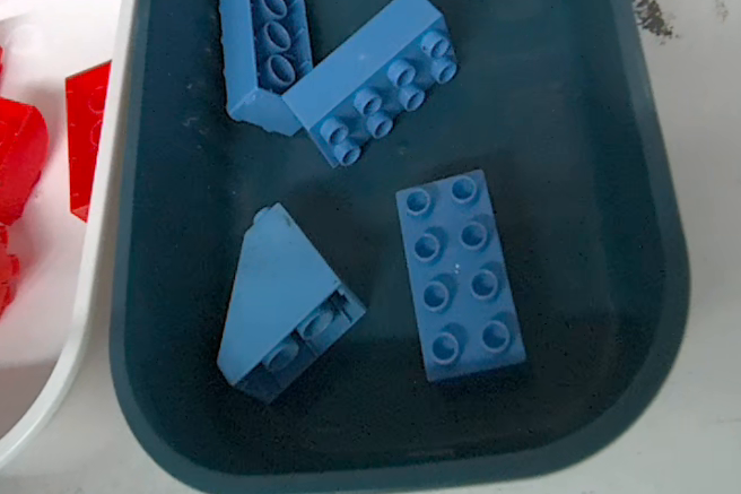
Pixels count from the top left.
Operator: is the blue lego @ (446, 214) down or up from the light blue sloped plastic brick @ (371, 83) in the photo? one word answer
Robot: down
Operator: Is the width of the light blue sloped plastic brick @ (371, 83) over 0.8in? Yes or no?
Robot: yes
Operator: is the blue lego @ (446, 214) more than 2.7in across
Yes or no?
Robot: no
